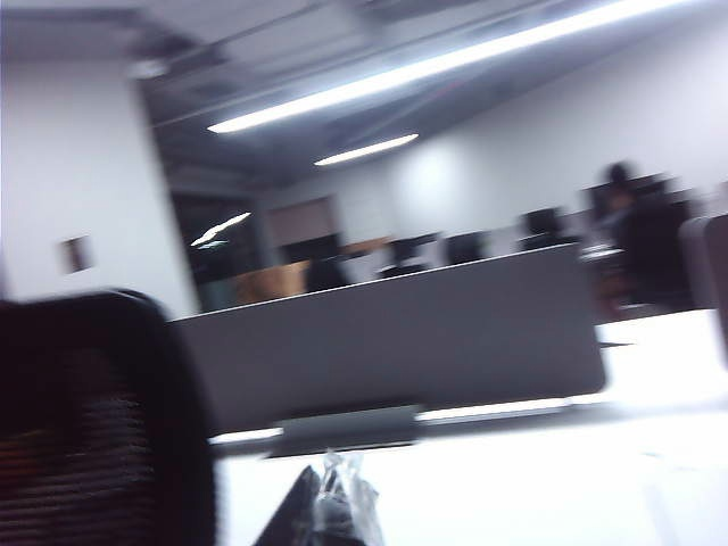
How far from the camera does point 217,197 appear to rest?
220.94 inches

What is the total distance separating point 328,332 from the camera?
1.244 m

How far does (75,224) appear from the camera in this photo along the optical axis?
343.7cm

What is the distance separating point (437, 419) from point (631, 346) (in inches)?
25.82

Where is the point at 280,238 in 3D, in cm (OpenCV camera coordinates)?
(-107.2, -39.3, 614.2)

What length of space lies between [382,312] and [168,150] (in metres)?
4.755

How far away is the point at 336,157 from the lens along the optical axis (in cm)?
607.4

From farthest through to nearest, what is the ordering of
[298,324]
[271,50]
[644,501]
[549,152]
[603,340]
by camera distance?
[549,152], [271,50], [298,324], [603,340], [644,501]

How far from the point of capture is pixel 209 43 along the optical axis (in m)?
4.201

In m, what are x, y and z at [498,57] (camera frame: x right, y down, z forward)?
(1.300, -2.169, 5.269)

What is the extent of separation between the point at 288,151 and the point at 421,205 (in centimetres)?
178.9

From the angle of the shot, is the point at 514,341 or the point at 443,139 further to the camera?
the point at 443,139

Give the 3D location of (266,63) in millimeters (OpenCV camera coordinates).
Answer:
(-937, -1880, 4687)

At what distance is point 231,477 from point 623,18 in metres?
5.249

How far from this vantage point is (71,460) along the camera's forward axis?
41.7 cm

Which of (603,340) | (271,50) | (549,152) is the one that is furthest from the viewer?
(549,152)

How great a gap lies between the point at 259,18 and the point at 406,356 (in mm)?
3664

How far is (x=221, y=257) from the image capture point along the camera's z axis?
545.9cm

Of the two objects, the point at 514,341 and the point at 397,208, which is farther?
the point at 397,208

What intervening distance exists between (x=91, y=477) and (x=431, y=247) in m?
3.882

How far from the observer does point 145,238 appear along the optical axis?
12.554ft

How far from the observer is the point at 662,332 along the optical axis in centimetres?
152.7
